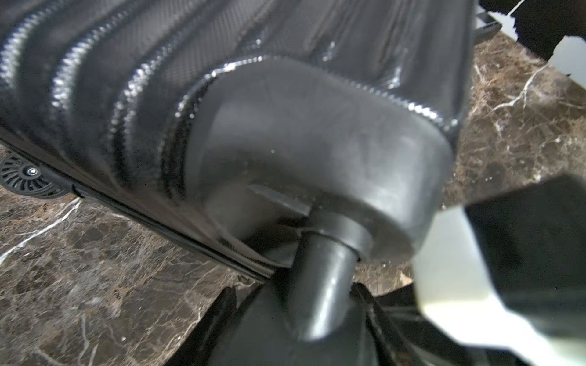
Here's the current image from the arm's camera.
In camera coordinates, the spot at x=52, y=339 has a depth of eight inches.
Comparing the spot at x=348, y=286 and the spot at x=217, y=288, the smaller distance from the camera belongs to the spot at x=348, y=286.
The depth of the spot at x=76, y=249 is ten inches.
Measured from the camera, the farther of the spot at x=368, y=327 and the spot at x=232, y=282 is the spot at x=232, y=282.
